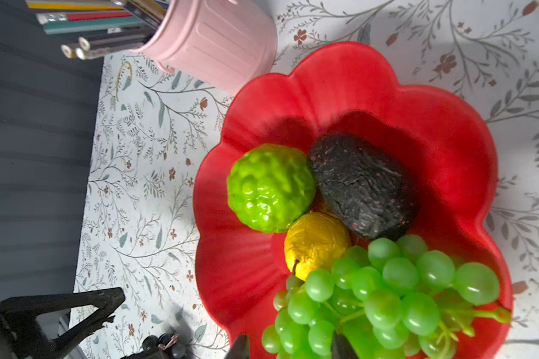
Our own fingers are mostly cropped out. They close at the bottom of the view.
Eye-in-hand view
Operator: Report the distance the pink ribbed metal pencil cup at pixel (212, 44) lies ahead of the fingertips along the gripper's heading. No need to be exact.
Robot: That'd be 20 centimeters.
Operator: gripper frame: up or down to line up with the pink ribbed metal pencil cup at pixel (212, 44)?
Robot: It's up.
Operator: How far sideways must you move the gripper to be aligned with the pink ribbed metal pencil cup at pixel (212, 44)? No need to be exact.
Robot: It's 6 centimeters left.
